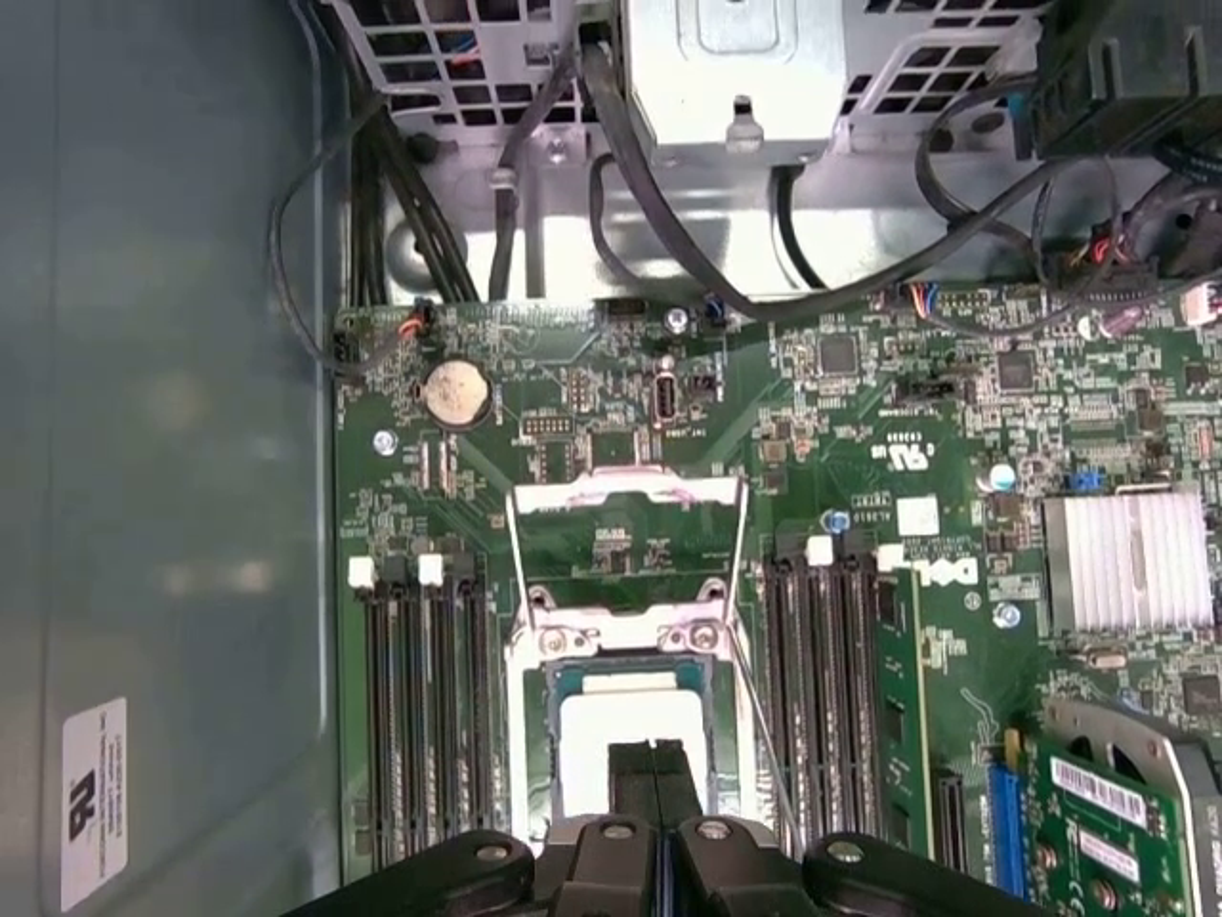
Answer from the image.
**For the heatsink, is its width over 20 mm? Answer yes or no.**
Yes

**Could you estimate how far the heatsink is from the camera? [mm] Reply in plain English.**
About 232 mm from the camera.

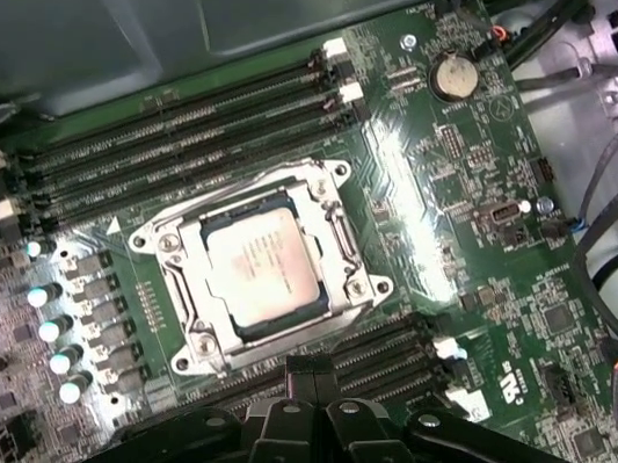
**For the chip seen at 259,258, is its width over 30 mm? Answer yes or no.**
Yes

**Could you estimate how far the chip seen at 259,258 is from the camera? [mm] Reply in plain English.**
About 195 mm from the camera.

